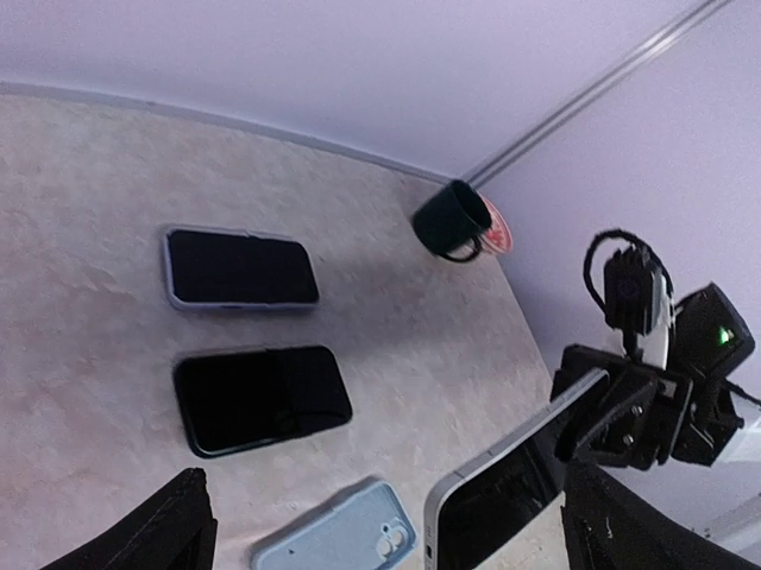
Is the white-edged phone at (x=492, y=495) positioned less than 6.9cm from the arm's fingertips? no
distance gripper fingertips→the case at (x=360, y=531)? A rough figure will do. Tell me briefly. About 27cm from the case at (x=360, y=531).
